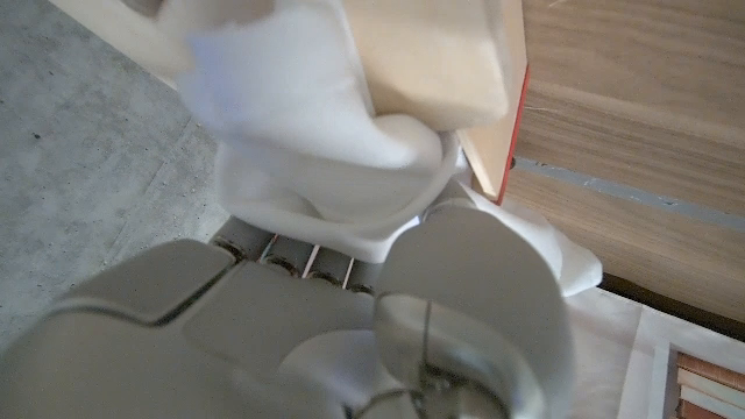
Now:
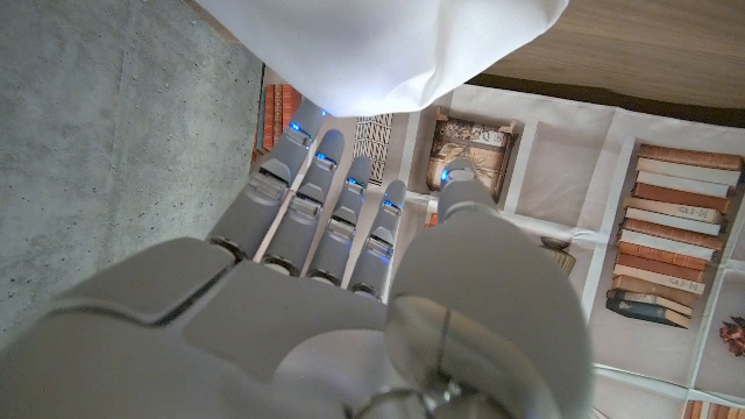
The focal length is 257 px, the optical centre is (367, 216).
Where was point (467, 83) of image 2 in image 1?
hidden
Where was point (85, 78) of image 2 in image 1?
[115, 182]
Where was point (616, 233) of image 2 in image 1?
out of view
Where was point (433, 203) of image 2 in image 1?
hidden
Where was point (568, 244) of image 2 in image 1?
out of view
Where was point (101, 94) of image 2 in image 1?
[125, 196]
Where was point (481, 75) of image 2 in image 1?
hidden
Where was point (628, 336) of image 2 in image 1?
out of view
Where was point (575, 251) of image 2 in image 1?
out of view
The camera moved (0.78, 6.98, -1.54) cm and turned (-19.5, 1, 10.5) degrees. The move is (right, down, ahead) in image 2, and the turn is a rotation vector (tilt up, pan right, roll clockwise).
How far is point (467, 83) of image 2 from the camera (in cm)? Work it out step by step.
Same point in image 1: hidden, so can't triangulate
Depth ≈ 43.8 cm
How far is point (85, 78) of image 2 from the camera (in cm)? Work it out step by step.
Same point in image 1: (115, 182)
Lens distortion: small, but non-square pixels can throw off triangulation
Depth ≈ 32.0 cm
